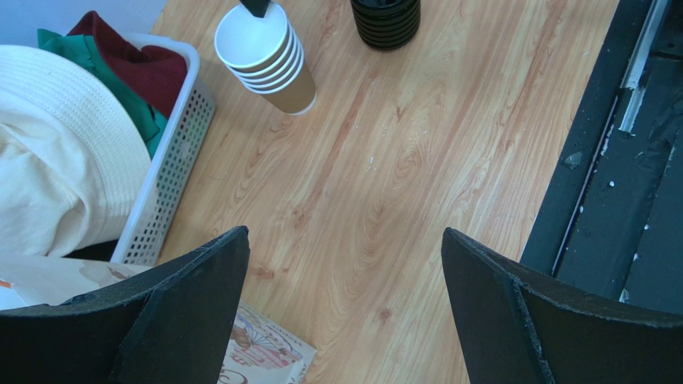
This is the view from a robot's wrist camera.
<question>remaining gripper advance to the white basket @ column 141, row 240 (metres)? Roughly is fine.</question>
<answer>0.16m from the fingertips.</answer>
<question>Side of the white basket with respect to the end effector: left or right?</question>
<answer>I'd say left.</answer>
